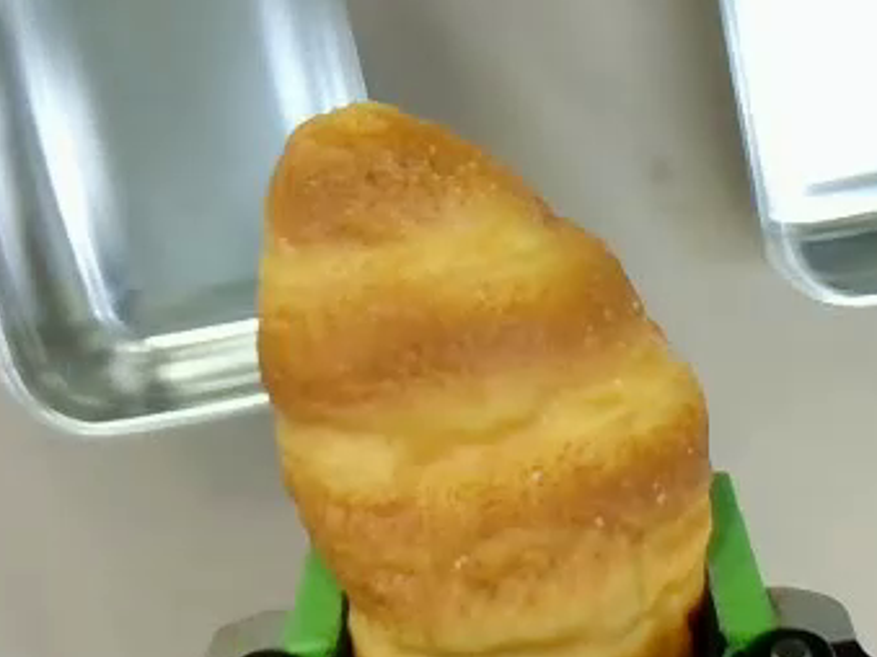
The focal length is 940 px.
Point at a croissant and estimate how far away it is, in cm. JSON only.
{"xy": [479, 464], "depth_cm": 11.2}
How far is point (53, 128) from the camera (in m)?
0.30
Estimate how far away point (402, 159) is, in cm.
11.5
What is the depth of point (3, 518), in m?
0.35
